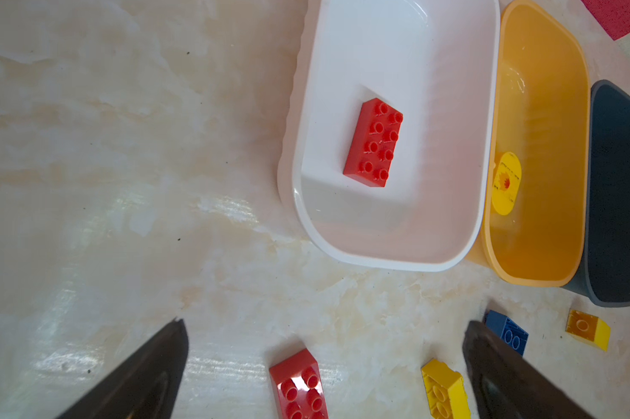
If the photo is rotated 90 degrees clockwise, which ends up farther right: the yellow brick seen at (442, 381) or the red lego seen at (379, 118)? the red lego
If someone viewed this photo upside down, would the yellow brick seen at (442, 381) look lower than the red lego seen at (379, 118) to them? no
